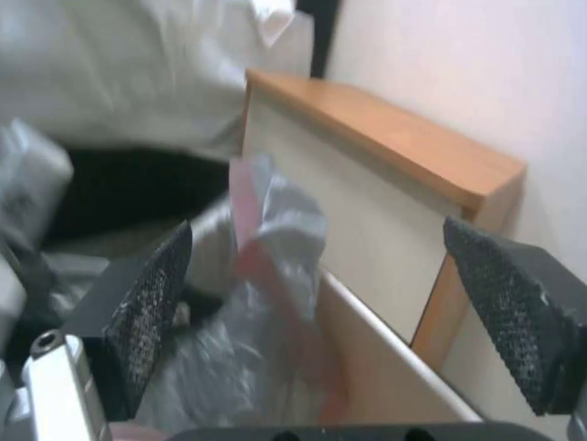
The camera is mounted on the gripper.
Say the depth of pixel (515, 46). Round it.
about 53 cm

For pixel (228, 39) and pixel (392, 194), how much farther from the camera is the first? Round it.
about 17 cm

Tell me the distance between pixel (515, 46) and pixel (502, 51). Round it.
about 2 cm

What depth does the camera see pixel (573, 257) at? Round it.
about 52 cm

